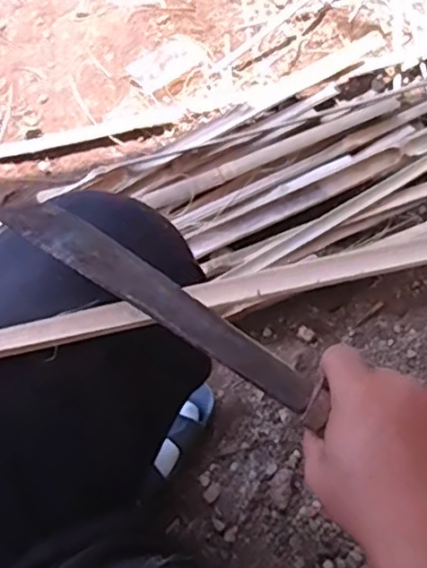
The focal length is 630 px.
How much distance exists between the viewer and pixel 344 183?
0.862 m

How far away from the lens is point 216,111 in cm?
96.4

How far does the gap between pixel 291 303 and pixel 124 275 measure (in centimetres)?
48.2

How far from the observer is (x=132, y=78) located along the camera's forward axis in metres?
1.021

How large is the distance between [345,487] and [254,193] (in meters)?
0.609

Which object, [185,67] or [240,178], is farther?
[185,67]

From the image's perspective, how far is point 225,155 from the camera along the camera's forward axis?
92.6 centimetres

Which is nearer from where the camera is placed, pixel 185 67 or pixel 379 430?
pixel 379 430

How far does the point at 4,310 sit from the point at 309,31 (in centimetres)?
82.6

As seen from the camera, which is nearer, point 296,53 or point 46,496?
point 46,496

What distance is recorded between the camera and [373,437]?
330 mm

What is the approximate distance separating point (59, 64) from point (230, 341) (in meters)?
0.802

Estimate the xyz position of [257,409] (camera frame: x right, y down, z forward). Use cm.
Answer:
(5.7, 15.8, 79.7)

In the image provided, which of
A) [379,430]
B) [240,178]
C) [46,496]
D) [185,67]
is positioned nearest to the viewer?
[379,430]

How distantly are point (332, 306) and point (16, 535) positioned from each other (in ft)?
1.798

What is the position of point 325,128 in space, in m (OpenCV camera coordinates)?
(0.166, -0.230, 0.920)

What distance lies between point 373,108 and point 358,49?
4.93 inches

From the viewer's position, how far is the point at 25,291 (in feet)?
1.364

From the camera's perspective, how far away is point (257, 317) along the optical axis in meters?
0.845

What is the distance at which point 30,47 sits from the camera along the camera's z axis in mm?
1063

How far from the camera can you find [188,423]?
0.748m

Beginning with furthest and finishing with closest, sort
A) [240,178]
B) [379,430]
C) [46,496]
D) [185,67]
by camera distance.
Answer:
[185,67] > [240,178] > [46,496] > [379,430]

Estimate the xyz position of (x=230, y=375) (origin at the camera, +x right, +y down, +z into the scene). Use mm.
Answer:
(23, 117, 817)
